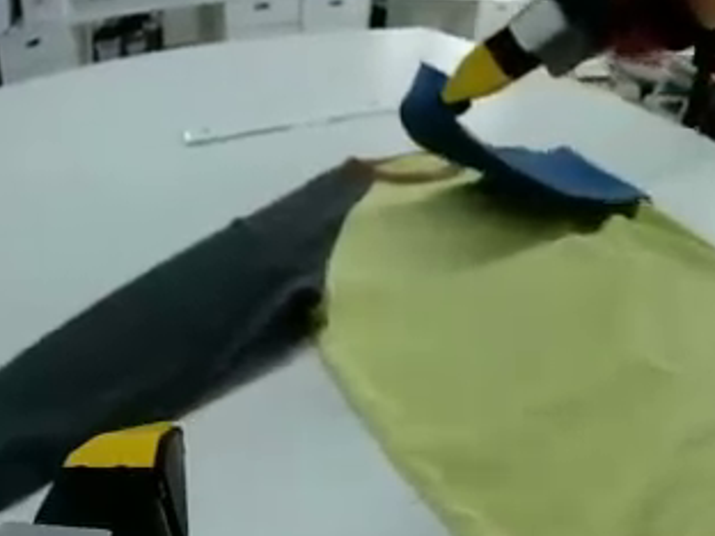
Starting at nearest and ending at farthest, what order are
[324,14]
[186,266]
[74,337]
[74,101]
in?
[74,337]
[186,266]
[74,101]
[324,14]

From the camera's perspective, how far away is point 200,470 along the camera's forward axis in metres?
0.212

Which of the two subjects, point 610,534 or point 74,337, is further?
point 74,337

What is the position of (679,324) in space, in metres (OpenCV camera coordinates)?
(0.218, 0.043, 0.280)

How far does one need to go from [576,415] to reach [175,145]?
1.637 ft

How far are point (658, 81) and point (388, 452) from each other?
320.5cm

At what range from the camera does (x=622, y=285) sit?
318 millimetres

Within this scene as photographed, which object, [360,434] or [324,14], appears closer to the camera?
[360,434]

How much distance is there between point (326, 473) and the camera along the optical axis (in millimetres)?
213

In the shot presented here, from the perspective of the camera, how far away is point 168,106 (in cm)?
65.8

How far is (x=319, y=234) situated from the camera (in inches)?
14.74

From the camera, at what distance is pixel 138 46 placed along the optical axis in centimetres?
404.0

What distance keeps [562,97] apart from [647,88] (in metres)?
2.812

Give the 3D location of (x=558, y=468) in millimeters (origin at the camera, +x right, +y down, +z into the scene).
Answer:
(91, 99, 206)

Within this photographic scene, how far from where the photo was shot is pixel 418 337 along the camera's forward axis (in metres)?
0.282

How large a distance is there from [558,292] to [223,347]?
0.222 m

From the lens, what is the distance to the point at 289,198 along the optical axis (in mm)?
422

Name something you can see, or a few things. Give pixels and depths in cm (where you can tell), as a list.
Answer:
- dark grey sleeve (140,365): 26.3 cm
- white table (51,216): 40.5 cm
- blue sleeve (541,166)
- garment (564,379): 25.2 cm
